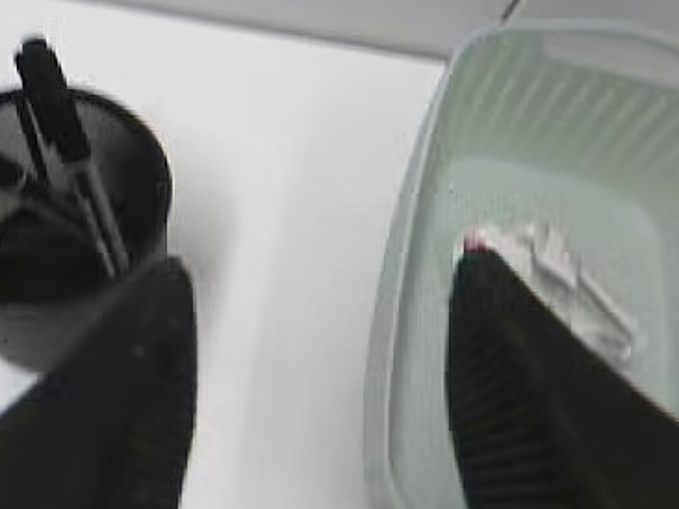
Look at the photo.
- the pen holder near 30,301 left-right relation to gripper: Left.
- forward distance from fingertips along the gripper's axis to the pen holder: 13 cm.
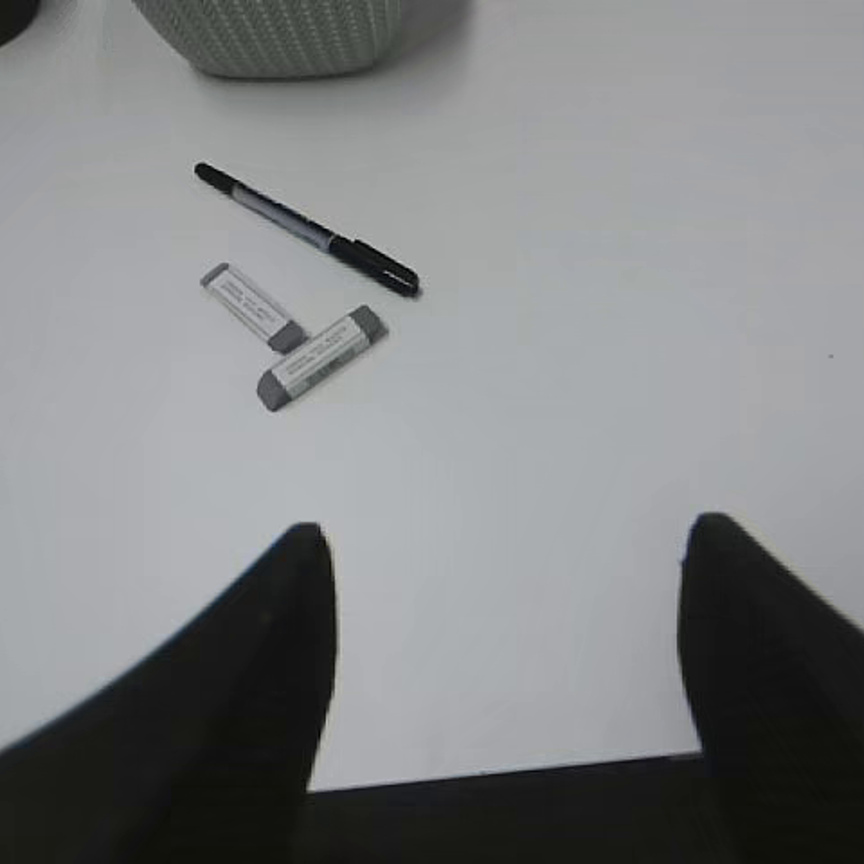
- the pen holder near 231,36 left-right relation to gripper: Left.
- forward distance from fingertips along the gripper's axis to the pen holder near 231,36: 39 cm.
